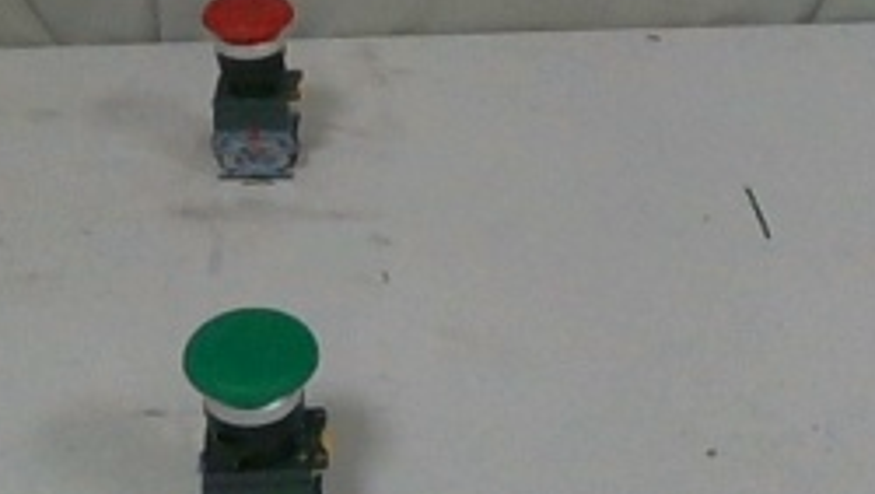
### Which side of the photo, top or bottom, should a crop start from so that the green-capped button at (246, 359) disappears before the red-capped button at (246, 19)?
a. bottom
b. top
a.

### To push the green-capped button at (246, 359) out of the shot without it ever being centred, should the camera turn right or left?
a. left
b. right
b.

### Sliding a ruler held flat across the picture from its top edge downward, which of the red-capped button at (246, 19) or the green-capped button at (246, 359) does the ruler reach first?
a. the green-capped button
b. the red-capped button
b.

